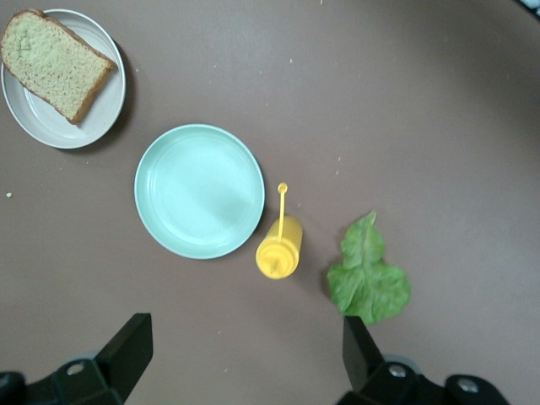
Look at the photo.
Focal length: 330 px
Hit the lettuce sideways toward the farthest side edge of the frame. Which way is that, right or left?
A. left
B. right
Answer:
A.
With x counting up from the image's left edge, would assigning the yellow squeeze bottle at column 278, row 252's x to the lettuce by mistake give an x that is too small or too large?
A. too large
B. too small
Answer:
B.
